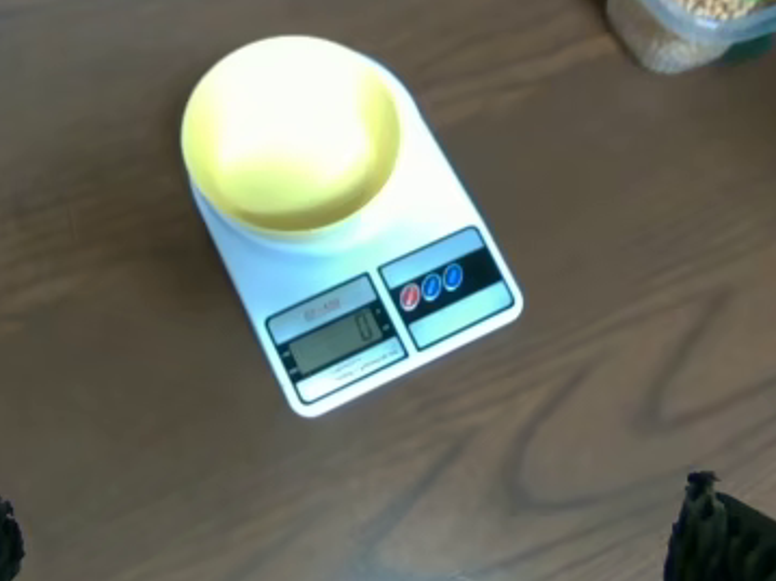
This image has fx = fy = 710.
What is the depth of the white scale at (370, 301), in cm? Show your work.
Actual span ≈ 15.1 cm
Edge pixels: (235, 290), (454, 177)
Span in the image = √((454 - 235)² + (290 - 177)²) = 246 px
Distance = focal length × actual span / span in the image = 710 × 15.1 / 246 = 43.6 cm
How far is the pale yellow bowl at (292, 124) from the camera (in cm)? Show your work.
Actual span ≈ 11.8 cm
Edge pixels: (182, 136), (398, 136)
Span in the image = 398 - 182 = 216 px
Distance = focal length × actual span / span in the image = 710 × 11.8 / 216 = 38.8 cm
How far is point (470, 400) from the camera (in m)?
0.415
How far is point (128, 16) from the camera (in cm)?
49.6
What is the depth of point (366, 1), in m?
0.507
